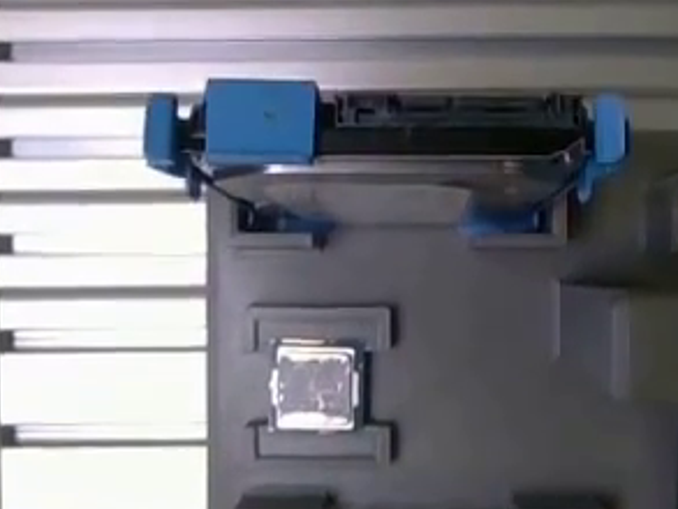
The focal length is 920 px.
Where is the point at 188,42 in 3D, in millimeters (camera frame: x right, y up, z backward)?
(-61, 87, -385)

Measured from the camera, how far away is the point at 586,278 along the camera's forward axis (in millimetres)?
364

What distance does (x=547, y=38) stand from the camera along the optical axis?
374 mm

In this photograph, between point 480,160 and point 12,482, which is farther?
point 12,482

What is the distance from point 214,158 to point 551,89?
198 mm

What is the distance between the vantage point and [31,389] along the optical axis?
15.24 inches

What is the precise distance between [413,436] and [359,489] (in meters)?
0.030

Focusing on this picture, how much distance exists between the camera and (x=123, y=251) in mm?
385

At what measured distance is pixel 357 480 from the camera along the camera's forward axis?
36.8 centimetres

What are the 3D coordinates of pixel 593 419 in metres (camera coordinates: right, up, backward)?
(0.103, -0.067, -0.363)

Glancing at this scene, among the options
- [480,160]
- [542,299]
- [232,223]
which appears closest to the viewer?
[480,160]

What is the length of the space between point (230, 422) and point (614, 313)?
0.619ft

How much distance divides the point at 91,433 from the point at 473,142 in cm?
23.5

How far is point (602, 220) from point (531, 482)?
4.33 inches

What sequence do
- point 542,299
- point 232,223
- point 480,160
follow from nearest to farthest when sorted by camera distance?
point 480,160, point 232,223, point 542,299

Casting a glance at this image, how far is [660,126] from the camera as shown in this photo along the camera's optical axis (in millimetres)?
369

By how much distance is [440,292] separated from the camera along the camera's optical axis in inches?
14.47

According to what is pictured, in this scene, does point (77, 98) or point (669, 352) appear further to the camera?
point (77, 98)

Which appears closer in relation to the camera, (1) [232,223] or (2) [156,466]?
(1) [232,223]

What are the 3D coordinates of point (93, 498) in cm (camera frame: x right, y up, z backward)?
(-10.1, -10.1, -38.5)

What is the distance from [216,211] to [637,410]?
189 millimetres

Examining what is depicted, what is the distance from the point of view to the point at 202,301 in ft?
1.250

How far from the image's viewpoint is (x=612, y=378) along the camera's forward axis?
0.765 feet
